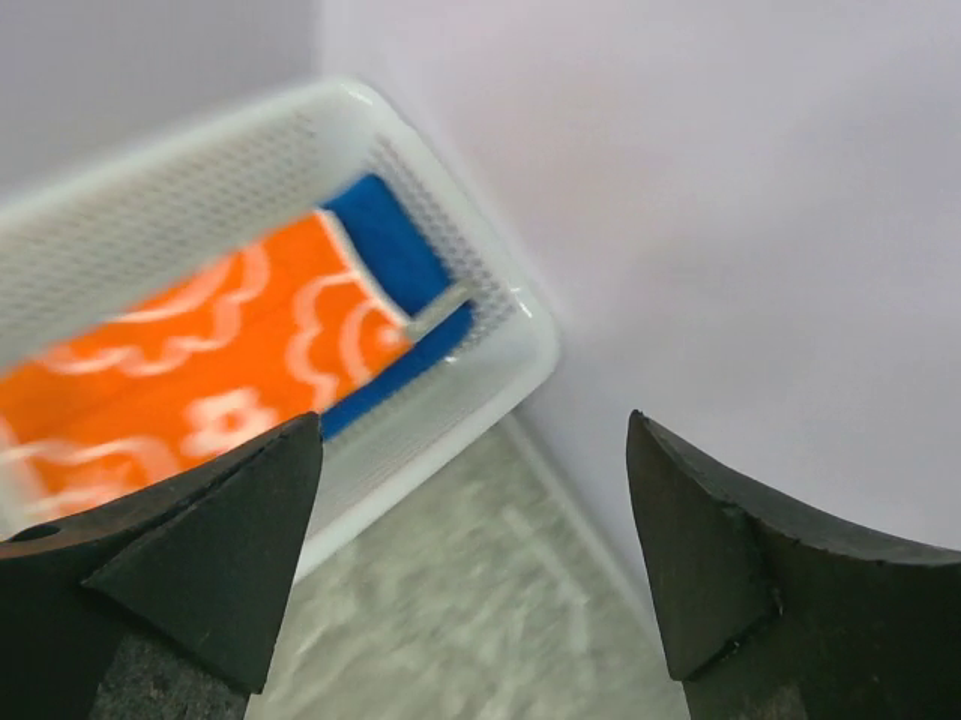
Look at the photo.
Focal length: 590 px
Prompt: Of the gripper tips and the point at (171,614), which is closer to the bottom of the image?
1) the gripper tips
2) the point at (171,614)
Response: 2

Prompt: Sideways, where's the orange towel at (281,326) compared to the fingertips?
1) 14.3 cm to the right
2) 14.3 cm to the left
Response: 2

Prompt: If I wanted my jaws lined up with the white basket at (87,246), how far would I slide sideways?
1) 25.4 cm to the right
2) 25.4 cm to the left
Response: 2

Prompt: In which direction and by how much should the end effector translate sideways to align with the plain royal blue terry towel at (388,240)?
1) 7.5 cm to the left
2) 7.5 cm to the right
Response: 1

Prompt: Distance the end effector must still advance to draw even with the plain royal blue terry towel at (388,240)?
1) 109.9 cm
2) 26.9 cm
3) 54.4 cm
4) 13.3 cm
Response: 2

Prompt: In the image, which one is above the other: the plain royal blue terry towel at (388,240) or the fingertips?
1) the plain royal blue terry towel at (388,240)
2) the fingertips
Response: 1

